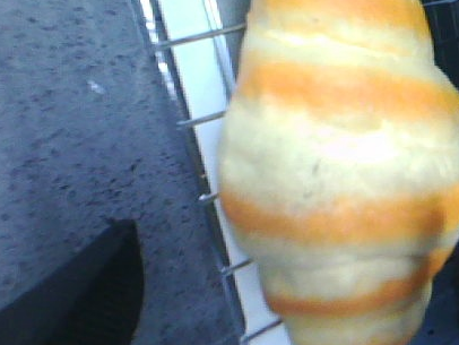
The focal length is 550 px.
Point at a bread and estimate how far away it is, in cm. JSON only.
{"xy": [354, 171], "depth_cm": 13.3}
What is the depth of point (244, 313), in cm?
20.7
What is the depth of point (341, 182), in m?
0.133
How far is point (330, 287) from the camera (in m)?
0.143
